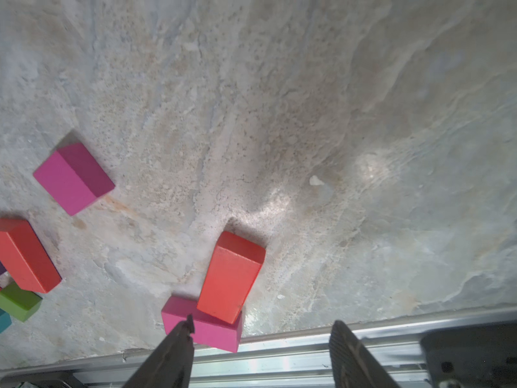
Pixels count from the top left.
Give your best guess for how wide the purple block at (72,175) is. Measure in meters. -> Maybe 0.033 m.
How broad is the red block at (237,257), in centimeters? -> Maybe 2.8 cm.
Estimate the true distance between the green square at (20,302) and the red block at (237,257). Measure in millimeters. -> Roughly 242 mm.
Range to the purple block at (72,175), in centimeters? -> It's roughly 12.2 cm from the lens.
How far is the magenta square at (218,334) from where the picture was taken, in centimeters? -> Depth: 16.1 cm.
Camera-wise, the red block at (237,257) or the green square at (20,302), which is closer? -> It looks like the red block is nearer.
